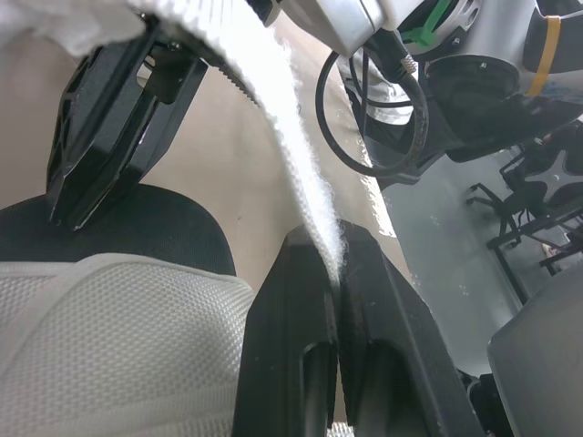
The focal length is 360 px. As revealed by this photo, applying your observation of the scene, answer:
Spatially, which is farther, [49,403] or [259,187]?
[259,187]

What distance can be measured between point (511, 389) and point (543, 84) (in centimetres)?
22.0

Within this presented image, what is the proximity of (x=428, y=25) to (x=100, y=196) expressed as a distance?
8.00 inches

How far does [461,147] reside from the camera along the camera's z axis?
0.931m

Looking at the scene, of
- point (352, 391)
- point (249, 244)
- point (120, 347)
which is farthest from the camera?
point (249, 244)

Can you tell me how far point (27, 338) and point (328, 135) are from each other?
0.668 ft

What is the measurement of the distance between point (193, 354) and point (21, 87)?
147 mm

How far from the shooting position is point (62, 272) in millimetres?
92

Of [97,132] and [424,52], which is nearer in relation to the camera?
[97,132]

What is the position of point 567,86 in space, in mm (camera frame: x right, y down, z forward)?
(179, -85, 232)

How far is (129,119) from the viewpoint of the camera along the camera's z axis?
113 mm

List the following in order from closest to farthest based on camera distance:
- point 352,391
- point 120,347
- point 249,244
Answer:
point 352,391 < point 120,347 < point 249,244

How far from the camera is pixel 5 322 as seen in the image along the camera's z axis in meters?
0.081

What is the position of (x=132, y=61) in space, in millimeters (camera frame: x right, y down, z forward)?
(-51, -49, 112)

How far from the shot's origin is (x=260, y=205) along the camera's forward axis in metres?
0.231

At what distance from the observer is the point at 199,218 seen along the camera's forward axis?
167 mm

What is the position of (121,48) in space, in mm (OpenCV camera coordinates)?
(-54, -53, 111)

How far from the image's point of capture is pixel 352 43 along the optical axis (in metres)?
0.094

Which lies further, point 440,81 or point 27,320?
point 440,81

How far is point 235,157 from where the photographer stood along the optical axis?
24.3 centimetres

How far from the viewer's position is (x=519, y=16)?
22.3cm

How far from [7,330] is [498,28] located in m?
0.280

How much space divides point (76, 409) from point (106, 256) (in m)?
0.039
